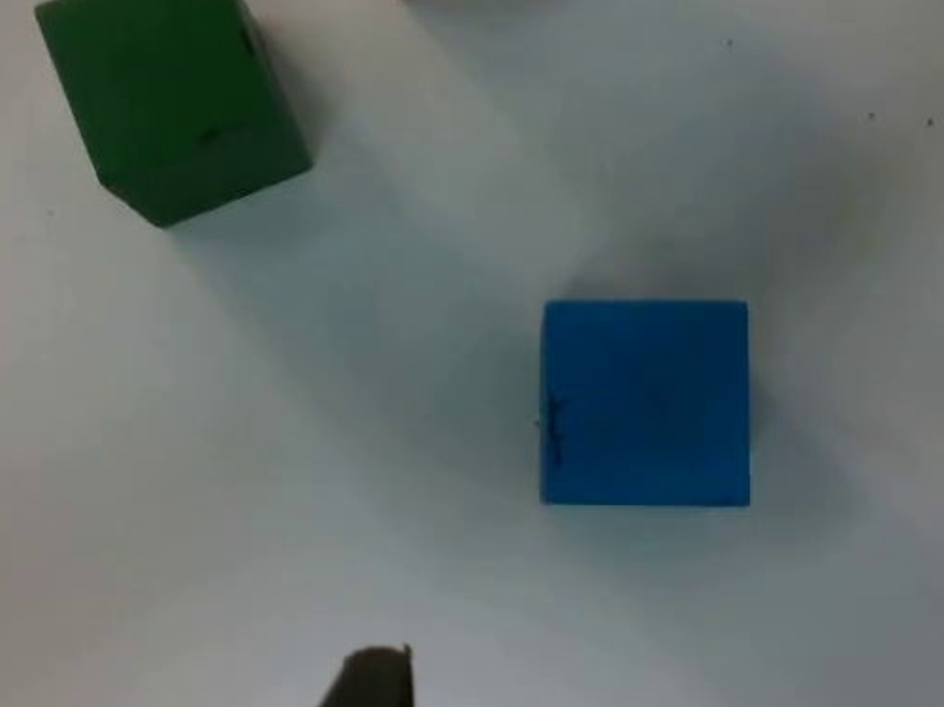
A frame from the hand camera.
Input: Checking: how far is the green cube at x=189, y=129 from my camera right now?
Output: approximately 286 mm
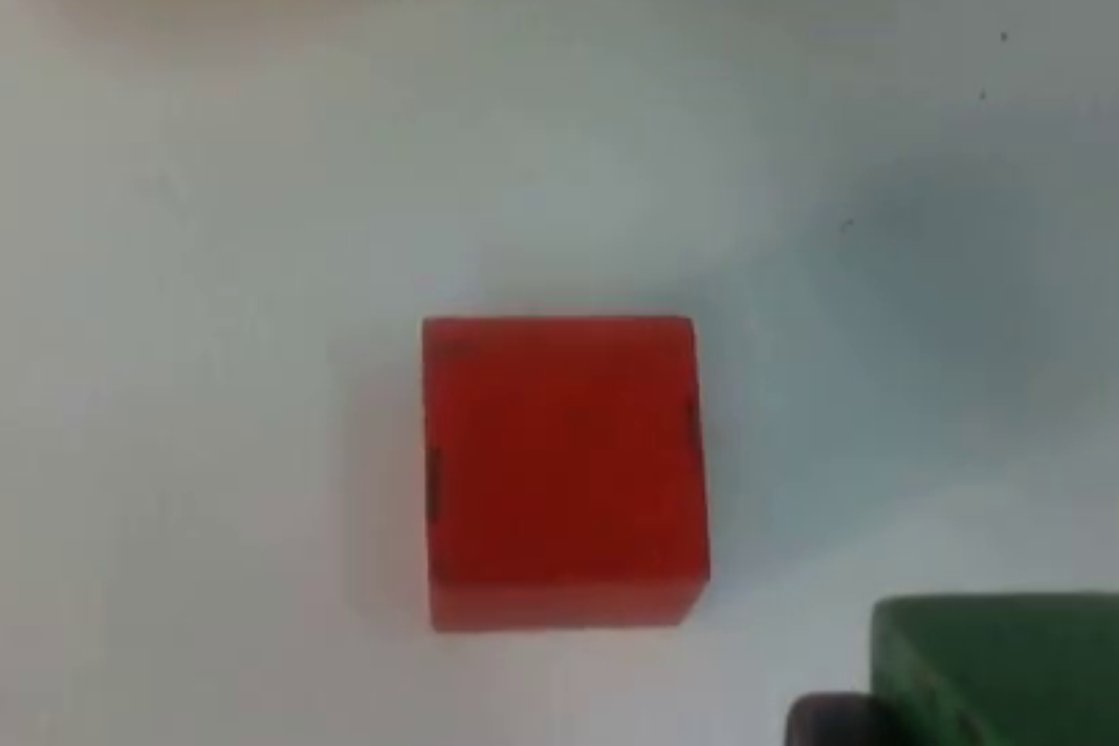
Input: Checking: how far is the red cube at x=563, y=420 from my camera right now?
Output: approximately 294 mm
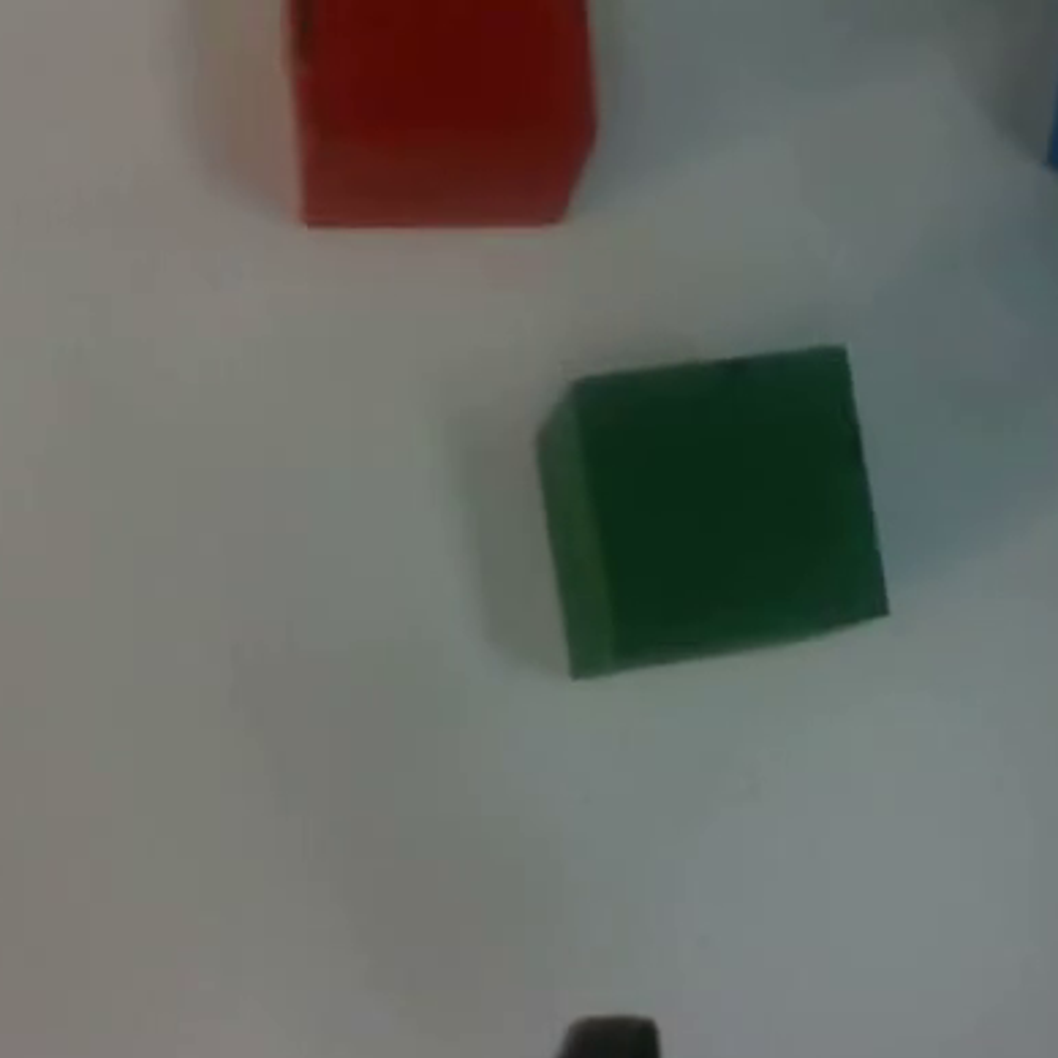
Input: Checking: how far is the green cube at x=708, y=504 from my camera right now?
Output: approximately 284 mm
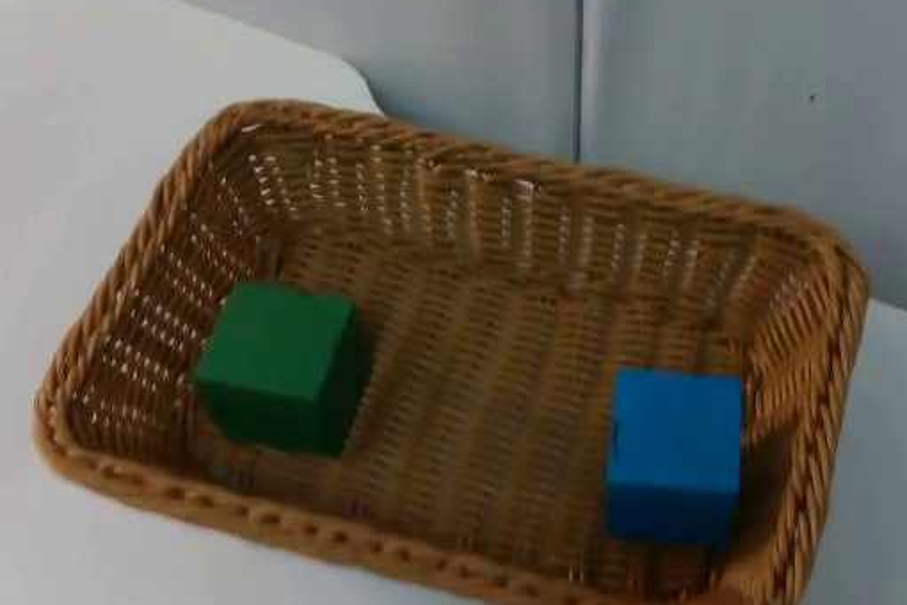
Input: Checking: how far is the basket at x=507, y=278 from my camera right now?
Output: approximately 498 mm
